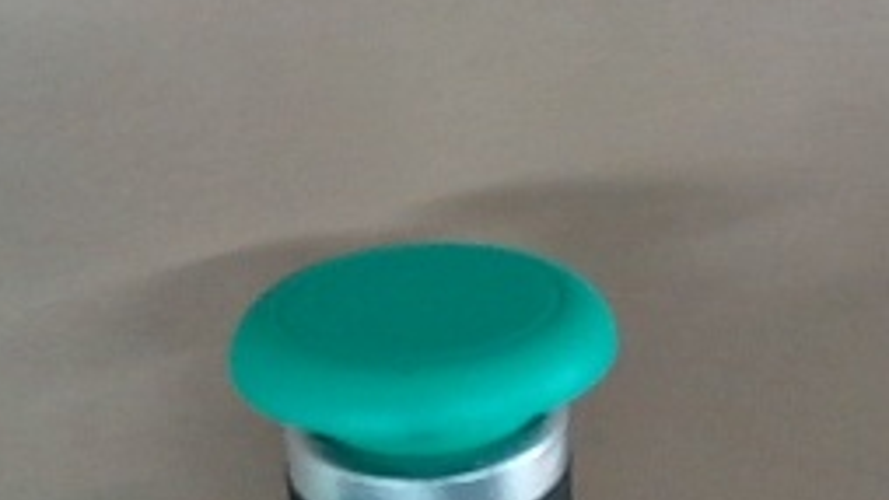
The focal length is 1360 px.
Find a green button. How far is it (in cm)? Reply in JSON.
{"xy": [414, 354], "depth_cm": 12.9}
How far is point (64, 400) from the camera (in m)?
0.17
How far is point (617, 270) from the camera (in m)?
0.18
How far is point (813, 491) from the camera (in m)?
0.19
